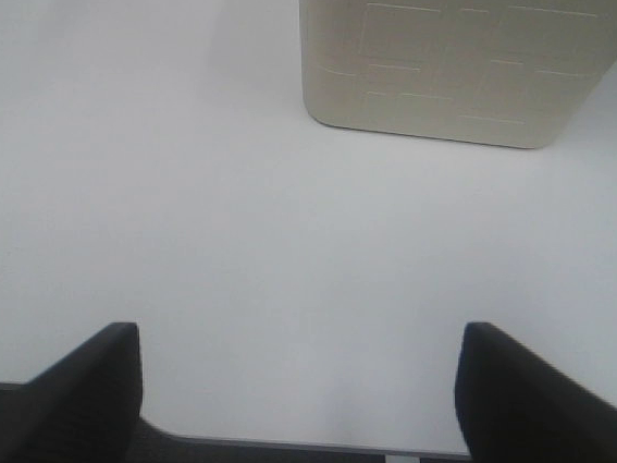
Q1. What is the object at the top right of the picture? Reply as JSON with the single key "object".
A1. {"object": "beige basket or bin"}

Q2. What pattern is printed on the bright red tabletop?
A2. The tabletop isn't red or patterned; it is plain and whitish.

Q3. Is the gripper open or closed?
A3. It is open.

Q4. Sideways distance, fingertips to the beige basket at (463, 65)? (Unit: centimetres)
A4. right 9.7

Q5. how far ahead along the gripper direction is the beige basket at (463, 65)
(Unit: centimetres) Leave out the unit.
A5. 21.8

